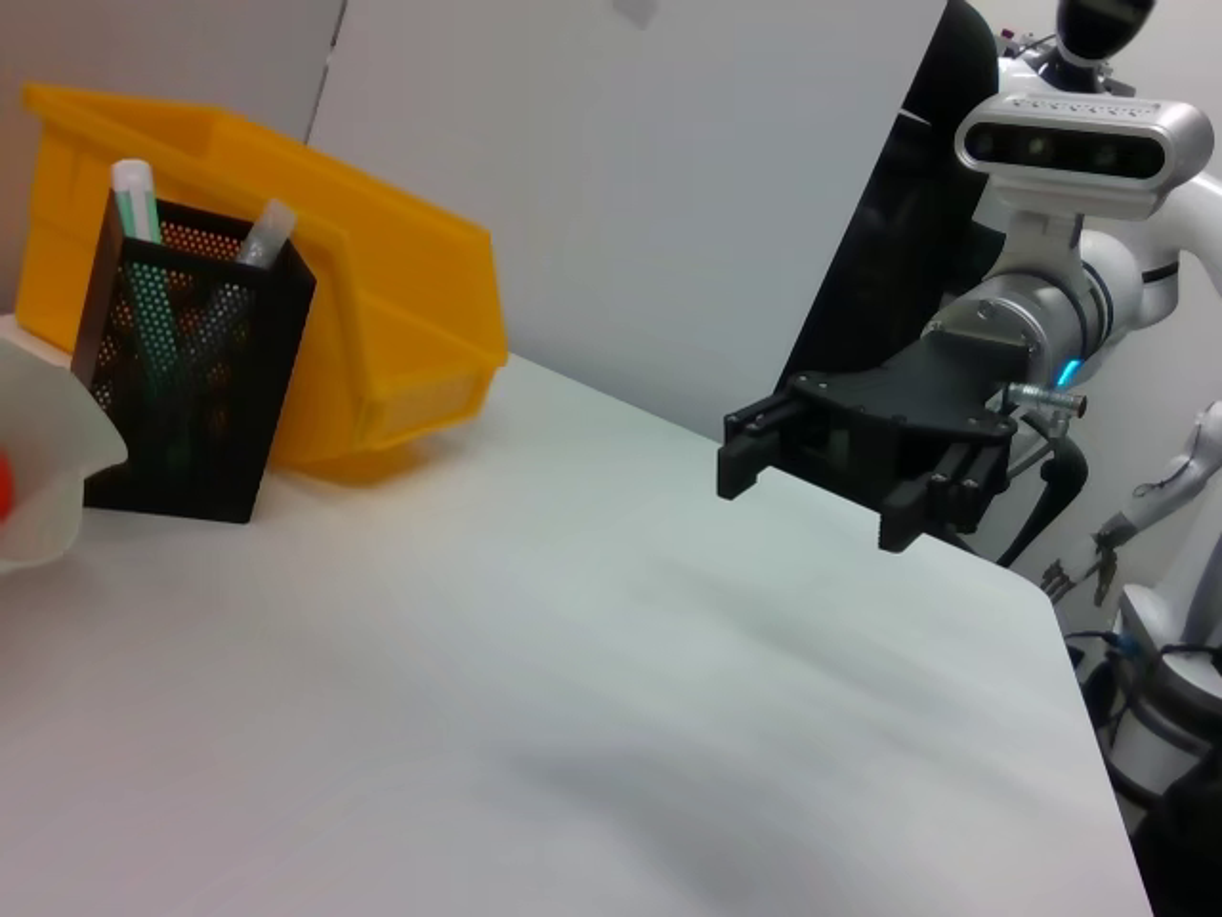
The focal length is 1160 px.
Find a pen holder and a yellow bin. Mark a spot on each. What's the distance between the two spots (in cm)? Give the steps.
Pen holder: at (188, 335), depth ~ 44.1 cm
Yellow bin: at (401, 354), depth ~ 63.5 cm
Offset across the image ~ 4.9 cm
Depth offset = 63.5 - 44.1 = 19.4 cm
Total distance = sqrt(offset across the image**2 + depth offset**2) = sqrt(4.9**2 + 19.4**2) = 20.0 cm
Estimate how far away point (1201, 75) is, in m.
2.436
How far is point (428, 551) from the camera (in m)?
0.524
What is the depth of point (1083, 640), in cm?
284.7
